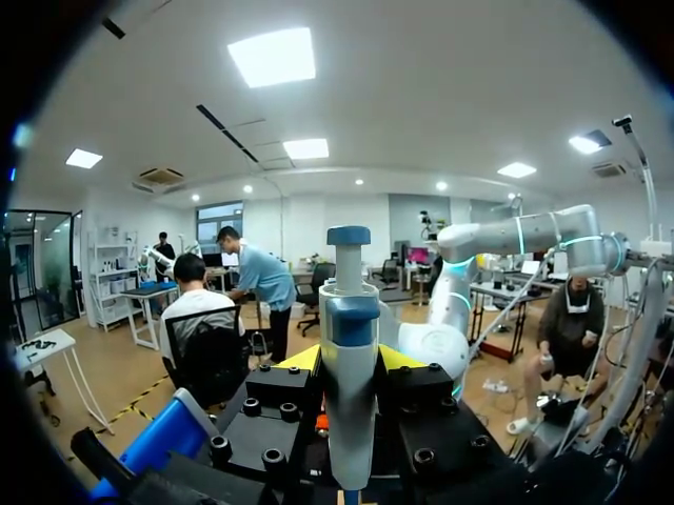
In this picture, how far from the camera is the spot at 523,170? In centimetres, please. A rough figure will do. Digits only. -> 292
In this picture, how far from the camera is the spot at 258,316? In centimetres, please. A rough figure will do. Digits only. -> 257
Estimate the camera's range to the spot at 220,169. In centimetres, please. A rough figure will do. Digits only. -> 317
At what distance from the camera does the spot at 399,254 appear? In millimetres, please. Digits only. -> 5349
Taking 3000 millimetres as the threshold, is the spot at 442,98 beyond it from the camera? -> No
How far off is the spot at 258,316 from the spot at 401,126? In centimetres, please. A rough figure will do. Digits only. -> 293
